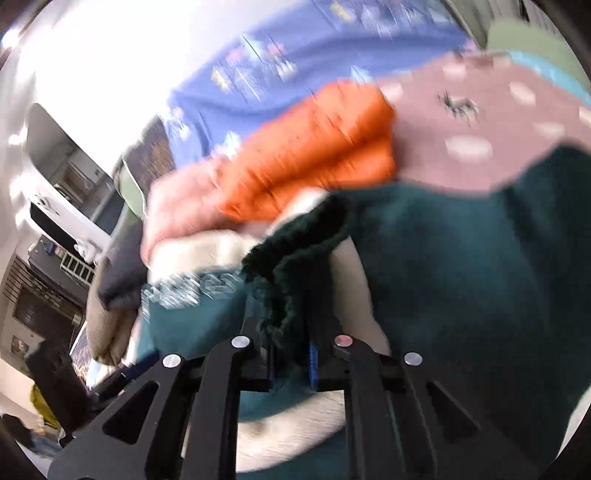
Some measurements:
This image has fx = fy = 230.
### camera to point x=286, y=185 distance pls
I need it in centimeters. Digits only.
25.1

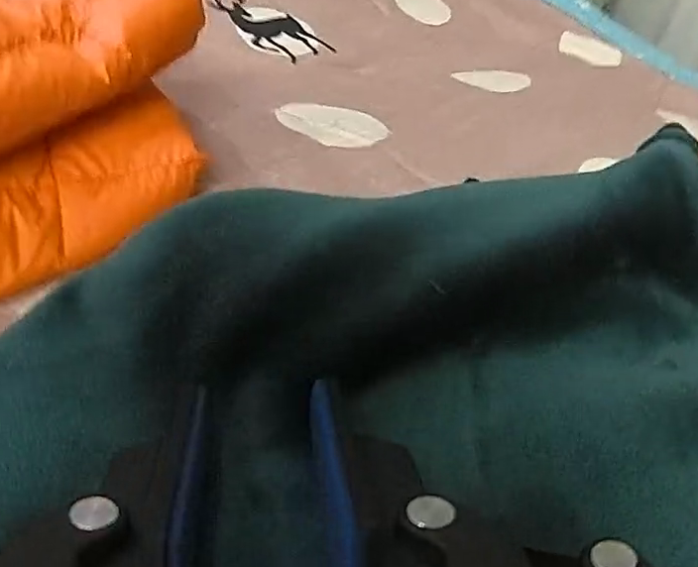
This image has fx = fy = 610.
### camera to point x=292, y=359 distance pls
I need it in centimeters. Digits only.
12.8

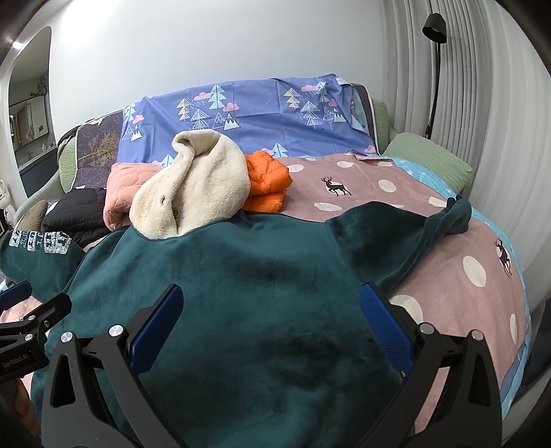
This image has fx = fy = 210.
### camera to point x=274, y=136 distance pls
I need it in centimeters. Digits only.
103.0

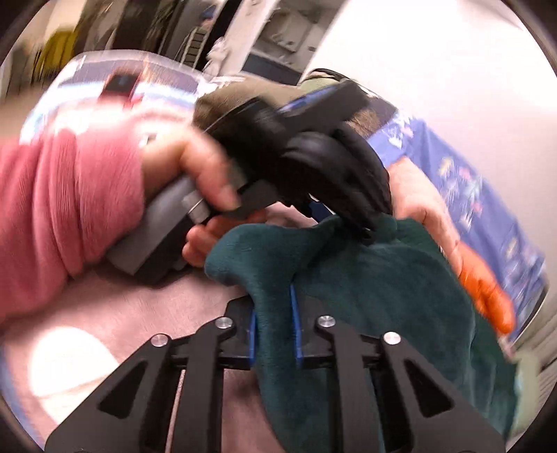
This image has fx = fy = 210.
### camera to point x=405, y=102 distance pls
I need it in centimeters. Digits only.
97.9

